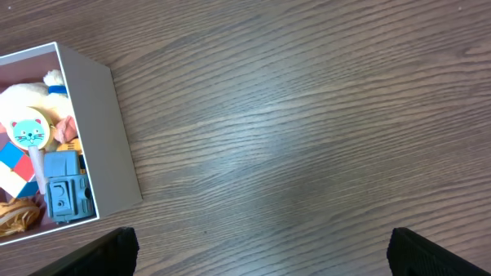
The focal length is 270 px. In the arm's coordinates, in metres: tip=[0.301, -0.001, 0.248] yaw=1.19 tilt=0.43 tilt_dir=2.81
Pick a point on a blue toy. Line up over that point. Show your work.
Blue toy: pixel (68, 195)
Spot straight below the gripper: (263, 172)
Error right in the image ≈ -0.218 m
Error up in the image ≈ -0.020 m
Image right, in the arm's axes = (cos(yaw), sin(yaw)) = (cos(1.19), sin(1.19)) = (0.372, 0.928)
Image up, in the arm's axes = (-sin(yaw), cos(yaw)) = (-0.928, 0.372)
Move = error right * image right + error up * image up = -0.218 * (0.372, 0.928) + (-0.020) * (-0.928, 0.372) = (-0.063, -0.210) m
Goal = tip + move = (0.301, -0.001) + (-0.063, -0.210) = (0.238, -0.211) m
Length of the move = sqrt((-0.063)^2 + (-0.210)^2) = 0.219 m
Already lined up (within 0.02 m)? 0.219 >= 0.02, so no
